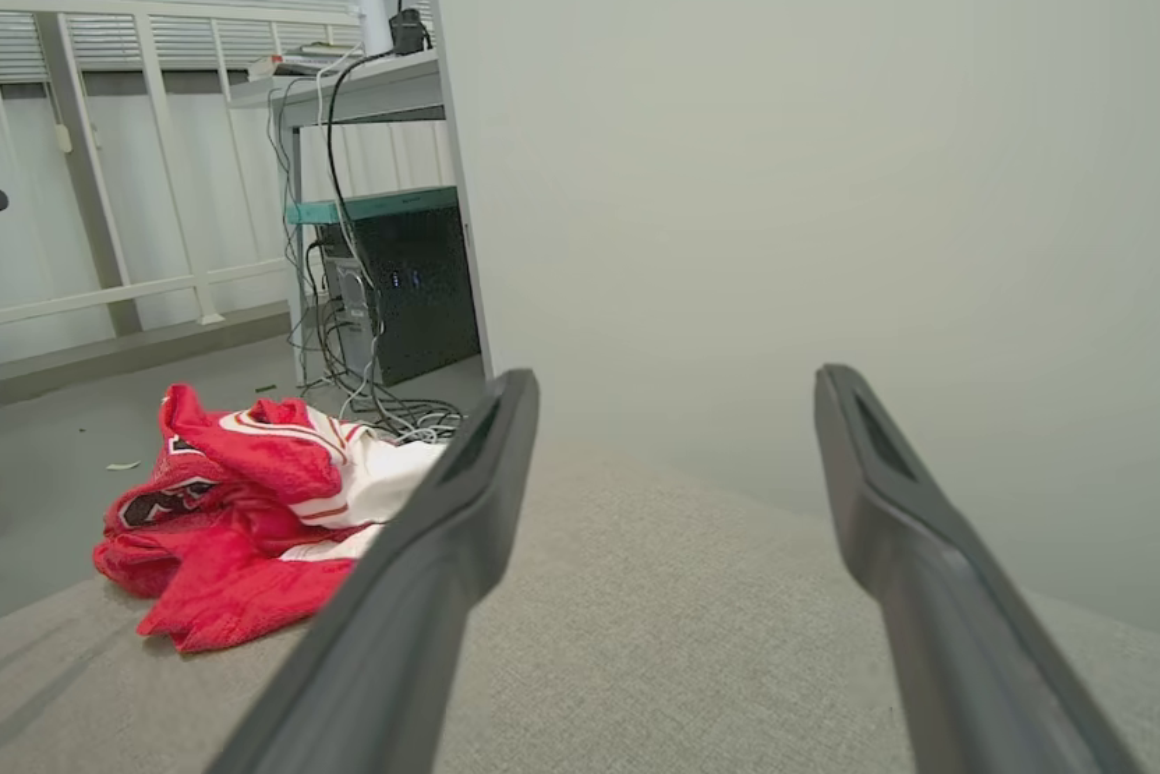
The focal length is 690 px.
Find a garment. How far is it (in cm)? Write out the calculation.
Pixel: (244, 527)
Opposite edges: (189, 651), (310, 409)
Apparent span = sqrt((310 - 189)**2 + (651 - 409)**2) = 271 px
Real span ~ 15.1 cm
Depth = focal length * real span / apparent span = 690 * 15.1 / 271 = 38.4 cm
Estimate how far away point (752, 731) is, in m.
0.278
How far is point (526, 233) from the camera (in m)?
0.977
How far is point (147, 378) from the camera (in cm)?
201.9
